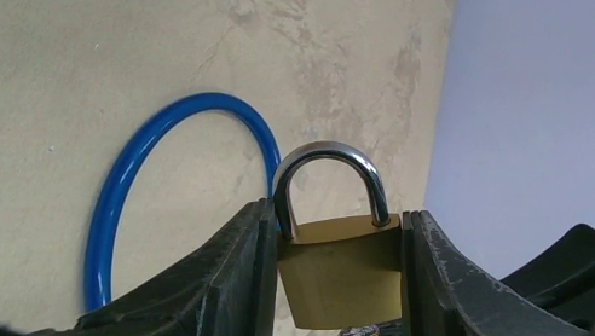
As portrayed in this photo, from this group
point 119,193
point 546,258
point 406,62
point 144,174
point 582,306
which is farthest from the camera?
point 406,62

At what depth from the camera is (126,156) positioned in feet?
1.015

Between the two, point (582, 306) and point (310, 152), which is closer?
point (310, 152)

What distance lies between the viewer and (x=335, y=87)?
19.93 inches

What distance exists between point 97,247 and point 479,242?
0.604 m

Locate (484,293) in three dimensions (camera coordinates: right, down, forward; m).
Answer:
(0.031, 0.020, 0.083)

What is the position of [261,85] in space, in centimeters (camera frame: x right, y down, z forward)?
(-2.6, -6.5, 40.9)

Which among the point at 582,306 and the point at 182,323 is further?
the point at 582,306

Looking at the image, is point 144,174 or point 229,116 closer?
point 144,174

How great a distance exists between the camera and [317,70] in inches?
18.64

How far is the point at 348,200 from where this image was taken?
564mm

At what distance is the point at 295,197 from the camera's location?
0.474 metres

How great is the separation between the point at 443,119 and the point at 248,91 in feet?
1.645

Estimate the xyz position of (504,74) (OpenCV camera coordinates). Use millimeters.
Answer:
(326, -147, 773)

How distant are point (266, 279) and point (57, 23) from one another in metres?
0.210

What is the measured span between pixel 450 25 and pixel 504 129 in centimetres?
18.3

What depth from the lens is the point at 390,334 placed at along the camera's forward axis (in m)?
0.162

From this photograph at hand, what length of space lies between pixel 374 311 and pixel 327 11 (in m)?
0.370

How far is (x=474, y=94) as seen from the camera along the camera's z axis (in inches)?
31.30

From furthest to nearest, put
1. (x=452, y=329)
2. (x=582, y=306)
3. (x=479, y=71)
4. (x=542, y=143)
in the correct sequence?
(x=479, y=71)
(x=542, y=143)
(x=582, y=306)
(x=452, y=329)

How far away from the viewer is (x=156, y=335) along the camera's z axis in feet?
0.213

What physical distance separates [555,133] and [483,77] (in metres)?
0.145

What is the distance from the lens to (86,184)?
299 mm
